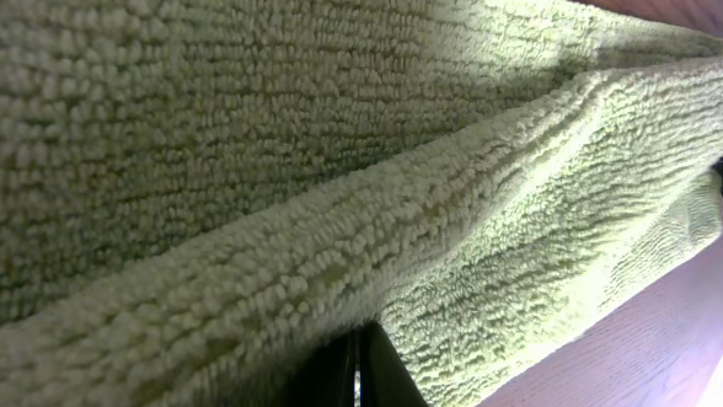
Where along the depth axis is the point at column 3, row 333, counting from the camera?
0.062 meters
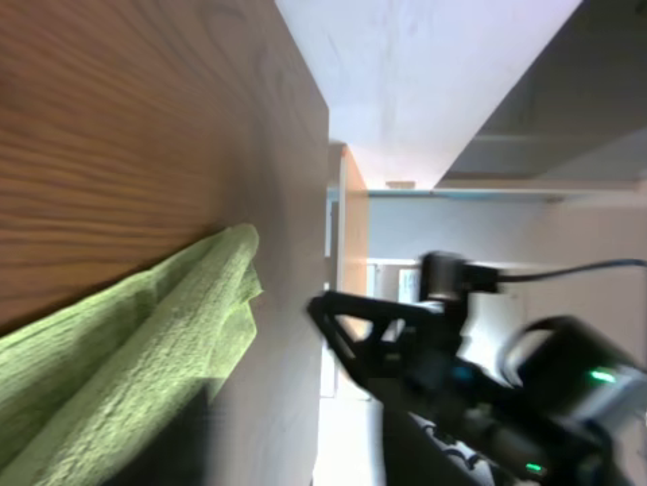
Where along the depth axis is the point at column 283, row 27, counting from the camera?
0.561 meters
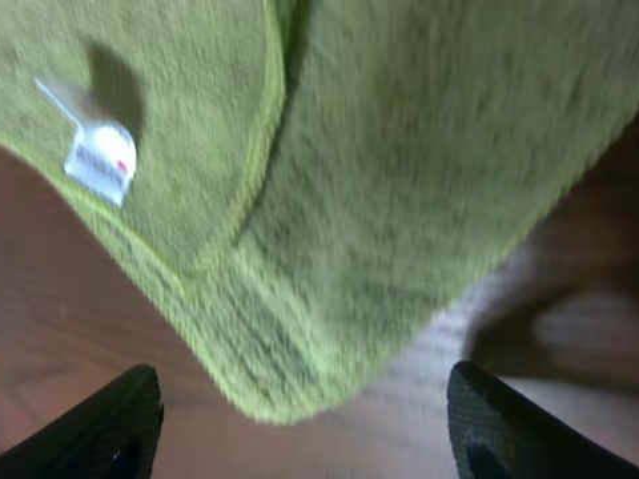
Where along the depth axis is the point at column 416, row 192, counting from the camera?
0.089 meters
